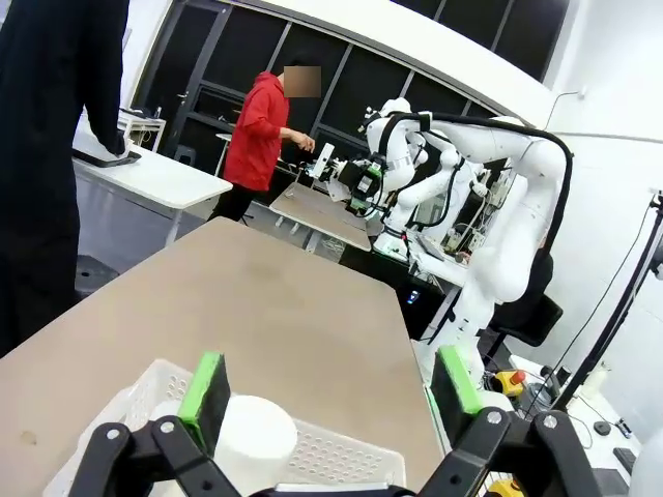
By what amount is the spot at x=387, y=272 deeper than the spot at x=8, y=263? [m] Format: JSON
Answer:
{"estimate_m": 1.58}
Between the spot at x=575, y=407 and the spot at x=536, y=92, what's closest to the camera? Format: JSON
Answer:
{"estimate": "spot at x=575, y=407"}
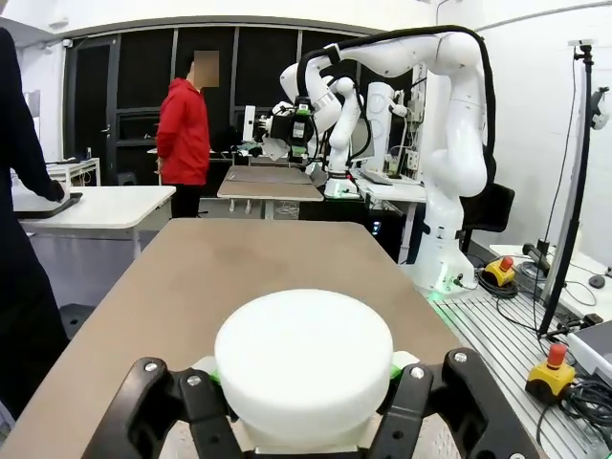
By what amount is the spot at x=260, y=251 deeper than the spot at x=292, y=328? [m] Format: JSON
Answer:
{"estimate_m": 0.70}
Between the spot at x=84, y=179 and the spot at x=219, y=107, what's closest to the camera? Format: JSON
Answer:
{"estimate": "spot at x=84, y=179"}
